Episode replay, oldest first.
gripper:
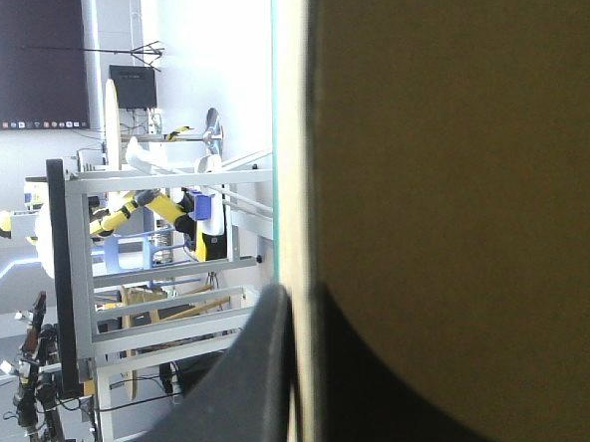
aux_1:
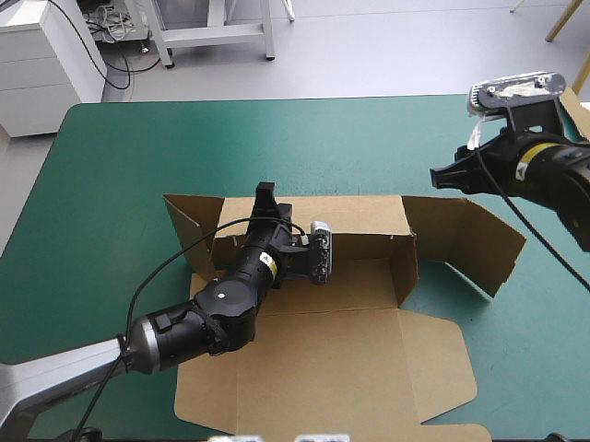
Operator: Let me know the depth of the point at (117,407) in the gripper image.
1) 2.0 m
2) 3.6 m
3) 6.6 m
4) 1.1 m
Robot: 1
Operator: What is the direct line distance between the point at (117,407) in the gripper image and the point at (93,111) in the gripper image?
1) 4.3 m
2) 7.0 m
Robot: 1
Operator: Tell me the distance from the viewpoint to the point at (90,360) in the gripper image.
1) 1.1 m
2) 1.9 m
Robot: 2
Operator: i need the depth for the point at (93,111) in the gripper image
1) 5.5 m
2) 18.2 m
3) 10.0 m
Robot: 1
